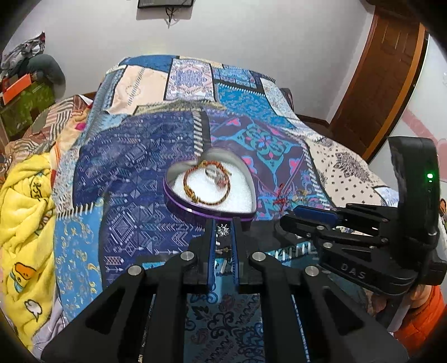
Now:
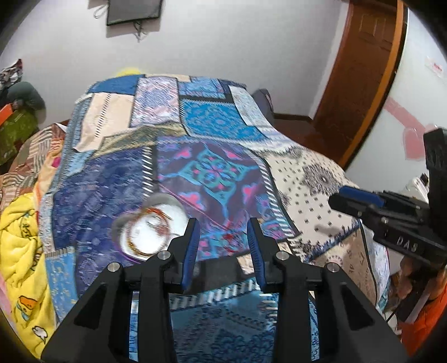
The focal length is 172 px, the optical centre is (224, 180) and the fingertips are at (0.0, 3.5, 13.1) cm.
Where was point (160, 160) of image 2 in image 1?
[212, 124]
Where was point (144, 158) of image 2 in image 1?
[194, 119]
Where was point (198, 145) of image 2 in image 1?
[245, 118]
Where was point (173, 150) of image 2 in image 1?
[223, 117]
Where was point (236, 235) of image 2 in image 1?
[287, 201]
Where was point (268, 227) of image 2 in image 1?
[311, 199]
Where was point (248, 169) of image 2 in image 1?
[292, 145]
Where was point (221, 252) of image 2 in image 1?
[273, 215]
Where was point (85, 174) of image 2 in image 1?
[125, 128]
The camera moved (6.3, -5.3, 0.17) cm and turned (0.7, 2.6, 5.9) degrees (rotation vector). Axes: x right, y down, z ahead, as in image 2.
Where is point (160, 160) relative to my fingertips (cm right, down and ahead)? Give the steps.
Match in image 1: (212, 124)
Lens distortion: small
Corrected for the turn = (212, 124) rotated by (-0.7, -2.6, -5.9) degrees = (199, 128)
Shift in x = 199 - 160 = 39 px
Pixels from centre = 199 - 224 = -25 px
Depth = (focal length * move right - pixels from centre * move ahead) / shift = (172 * 6.3 - (-25) * 0.17) / 39 = (1083.6 - (-4.25)) / 39 = 1087.85 / 39 = 27.9 cm
Right of the camera ~ -10.9 cm
Down from the camera ~ -3.2 cm
From the fingertips = (right, down, depth) - fingertips = (-10.9, -3.2, 27.9) - (0.0, 3.5, 13.1) = (-10.9, -6.7, 14.8) cm
If I closed now, would that point be between the fingertips? no
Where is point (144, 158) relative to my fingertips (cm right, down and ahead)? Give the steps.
Match in image 1: (194, 119)
Lens distortion: too large to triangulate
Depth by eye ~ 26.4 cm
Right of the camera ~ -13.4 cm
Down from the camera ~ -3.7 cm
From the fingertips = (right, down, depth) - fingertips = (-13.4, -3.7, 26.4) - (0.0, 3.5, 13.1) = (-13.4, -7.2, 13.3) cm
If I closed now, would that point be between the fingertips? no
